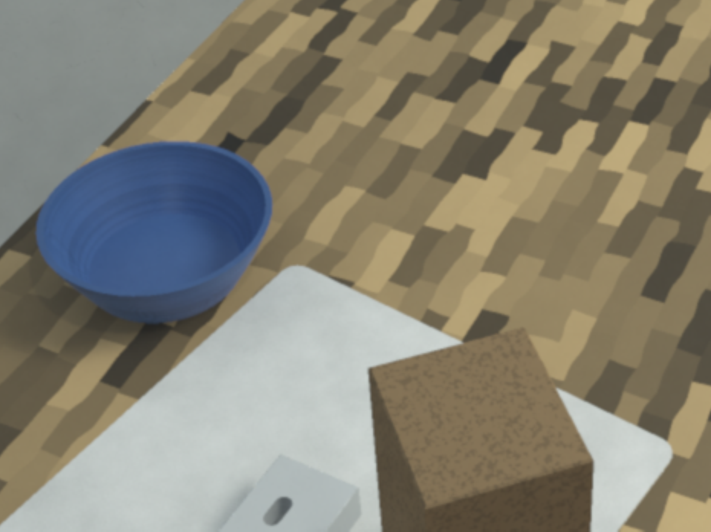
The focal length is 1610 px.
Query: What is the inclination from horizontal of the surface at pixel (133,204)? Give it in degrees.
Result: 61
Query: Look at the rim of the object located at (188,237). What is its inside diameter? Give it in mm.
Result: 109
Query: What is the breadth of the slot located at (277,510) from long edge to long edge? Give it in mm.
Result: 8
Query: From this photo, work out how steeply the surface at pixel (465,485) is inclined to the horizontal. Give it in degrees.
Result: 1
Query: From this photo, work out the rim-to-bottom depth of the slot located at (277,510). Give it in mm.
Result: 11
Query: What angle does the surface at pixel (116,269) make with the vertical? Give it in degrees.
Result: 90
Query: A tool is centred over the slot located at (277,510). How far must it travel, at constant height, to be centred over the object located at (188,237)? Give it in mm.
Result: 185
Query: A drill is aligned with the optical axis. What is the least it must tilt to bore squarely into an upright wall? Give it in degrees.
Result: 43
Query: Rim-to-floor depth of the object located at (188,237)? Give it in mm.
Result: 33
